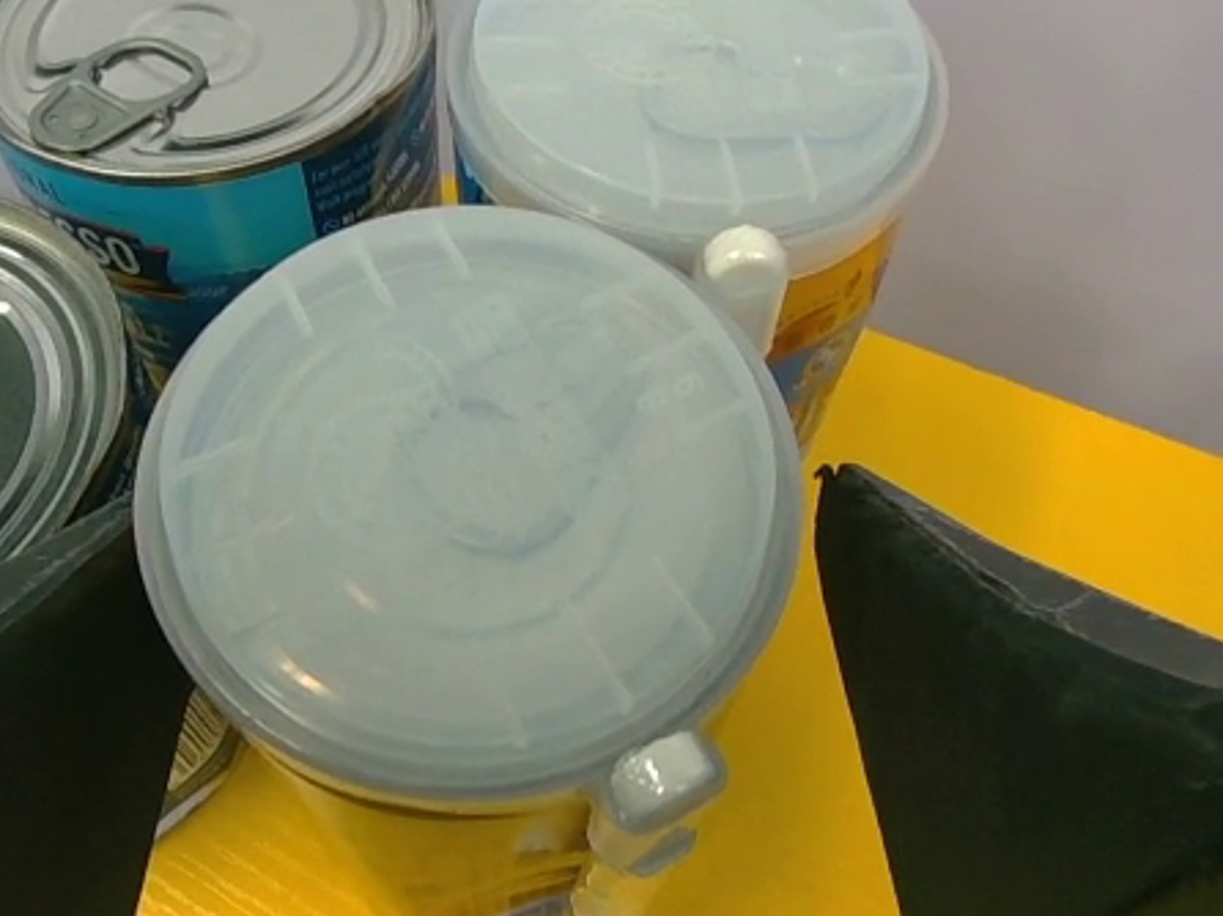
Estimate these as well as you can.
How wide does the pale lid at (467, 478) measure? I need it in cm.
About 6.4 cm
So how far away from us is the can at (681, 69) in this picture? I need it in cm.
About 13.5 cm
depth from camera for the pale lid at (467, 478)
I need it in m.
About 0.101 m
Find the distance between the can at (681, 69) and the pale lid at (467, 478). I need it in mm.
About 64 mm
